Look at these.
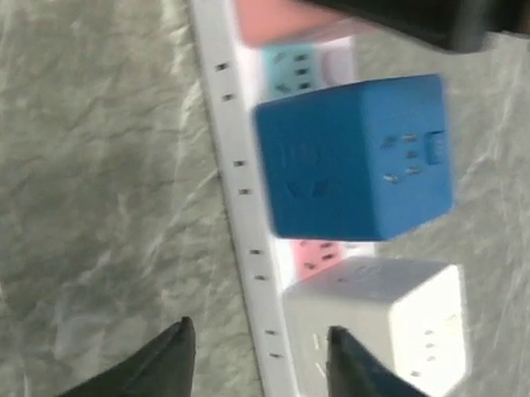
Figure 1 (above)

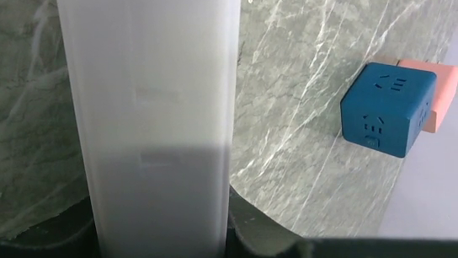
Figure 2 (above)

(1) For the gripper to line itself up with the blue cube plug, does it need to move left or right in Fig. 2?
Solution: Right
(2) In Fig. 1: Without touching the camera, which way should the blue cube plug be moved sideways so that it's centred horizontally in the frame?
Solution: Left
